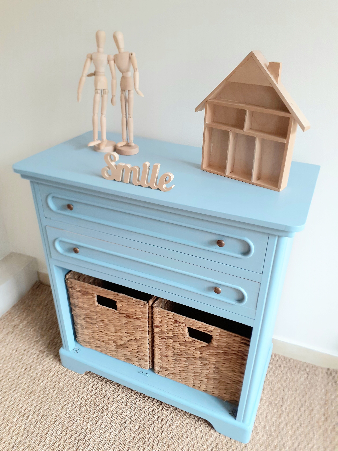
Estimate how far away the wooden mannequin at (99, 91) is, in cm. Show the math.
Edge pixels: (98, 30), (97, 151)
Real span ≈ 34.8 cm
Apparent span = sqrt((98 - 97)^2 + (151 - 30)^2) = 121 px
Focal length ≈ 350 px
Distance = focal length * real span / apparent span = 350 * 34.8 / 121 = 100.7 cm
